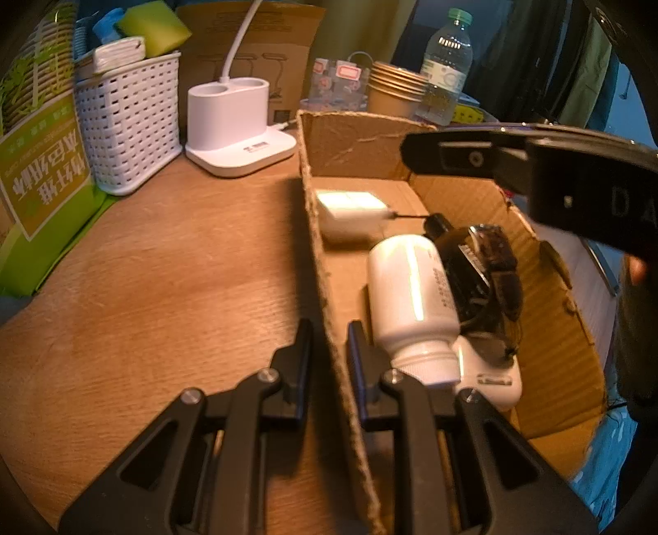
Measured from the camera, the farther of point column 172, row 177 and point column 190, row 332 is point column 172, row 177.
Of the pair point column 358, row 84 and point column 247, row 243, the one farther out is point column 358, row 84.
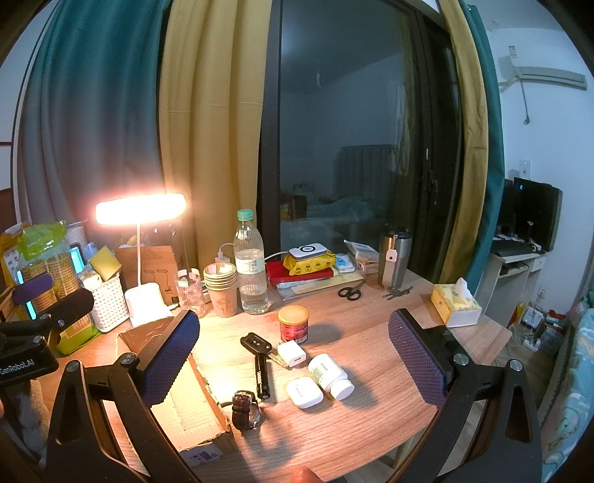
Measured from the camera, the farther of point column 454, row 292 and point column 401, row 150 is point column 401, row 150.
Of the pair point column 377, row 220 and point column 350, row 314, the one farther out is point column 377, row 220.
